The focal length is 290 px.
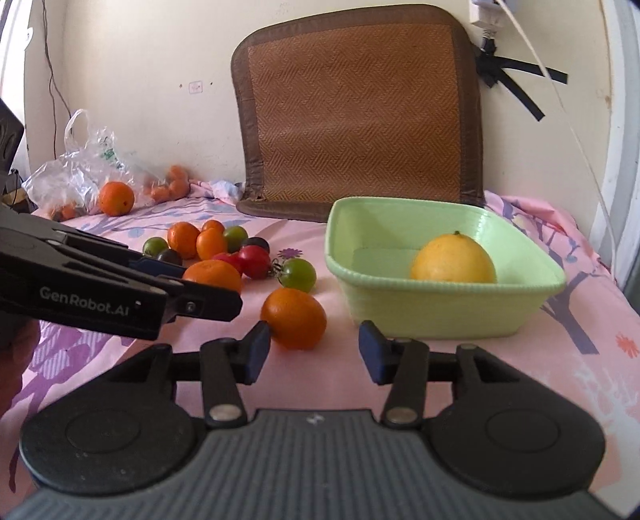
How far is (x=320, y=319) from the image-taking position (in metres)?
0.161

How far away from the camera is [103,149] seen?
0.489m

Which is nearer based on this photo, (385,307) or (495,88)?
(385,307)

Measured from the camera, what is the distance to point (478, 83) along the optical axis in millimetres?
330

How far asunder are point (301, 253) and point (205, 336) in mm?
144

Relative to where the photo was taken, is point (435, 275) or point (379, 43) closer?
point (435, 275)

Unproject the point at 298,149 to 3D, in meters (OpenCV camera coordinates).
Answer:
(-0.022, -0.174, 0.463)

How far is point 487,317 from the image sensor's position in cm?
16.5

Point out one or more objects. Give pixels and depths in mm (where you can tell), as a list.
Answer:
- clear plastic bag [76,176]
- pink flowered cloth [520,360]: 158 mm

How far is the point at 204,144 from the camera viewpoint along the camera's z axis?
53.1cm

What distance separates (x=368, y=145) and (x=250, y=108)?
21.4cm

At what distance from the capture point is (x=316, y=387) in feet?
0.511

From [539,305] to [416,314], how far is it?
92 mm

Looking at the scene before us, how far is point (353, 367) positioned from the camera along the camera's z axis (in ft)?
0.555

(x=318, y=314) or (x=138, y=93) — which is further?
(x=138, y=93)

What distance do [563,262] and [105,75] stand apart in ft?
3.171

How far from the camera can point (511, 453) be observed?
0.120ft

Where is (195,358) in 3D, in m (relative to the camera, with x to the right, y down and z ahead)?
(-0.038, 0.033, 0.088)
